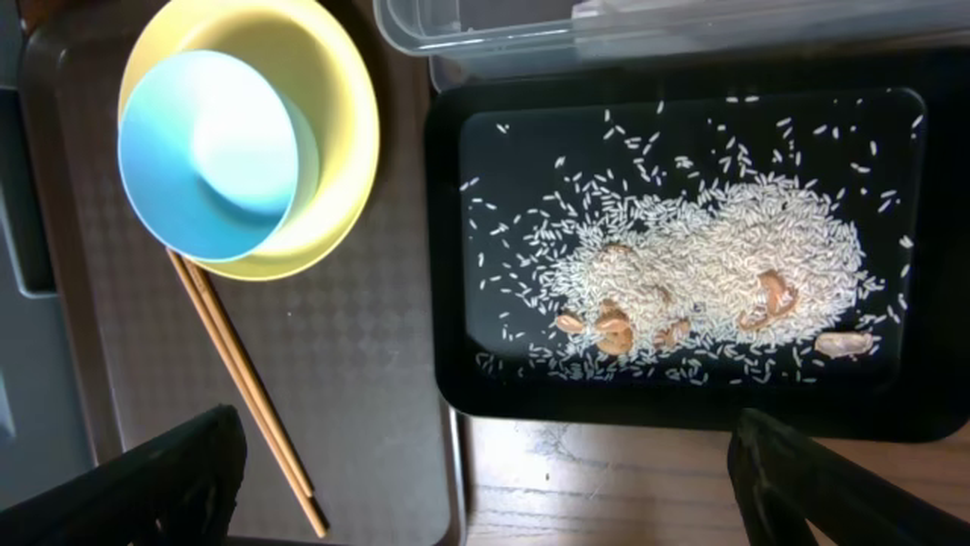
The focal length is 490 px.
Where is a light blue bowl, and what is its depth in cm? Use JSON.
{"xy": [206, 135], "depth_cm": 33.2}
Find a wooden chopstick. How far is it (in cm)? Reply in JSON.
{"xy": [197, 285], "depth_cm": 34.8}
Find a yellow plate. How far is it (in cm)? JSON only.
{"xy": [281, 35], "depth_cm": 30.8}
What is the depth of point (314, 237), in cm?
32.7
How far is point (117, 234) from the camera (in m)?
0.361
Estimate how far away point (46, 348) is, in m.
0.364
